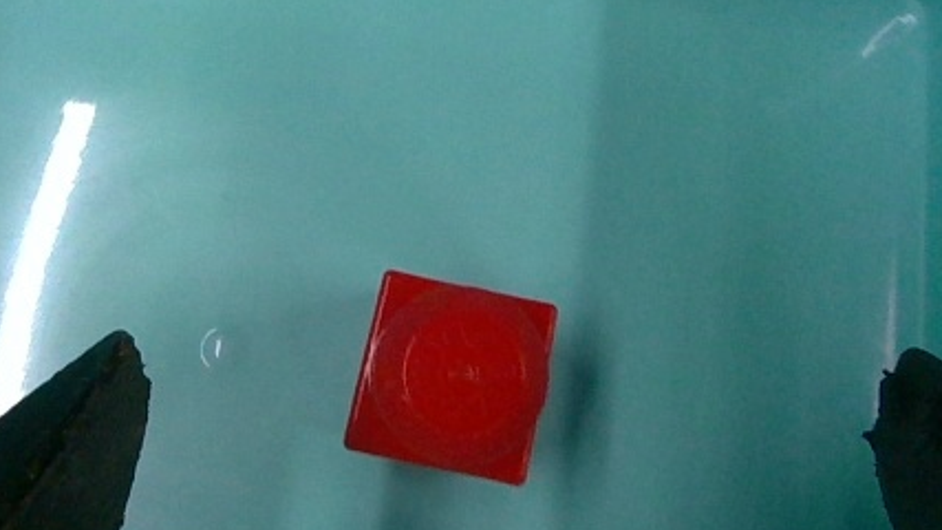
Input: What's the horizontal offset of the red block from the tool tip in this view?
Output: 5 mm to the left.
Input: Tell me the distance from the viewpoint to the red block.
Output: Approximately 140 mm.
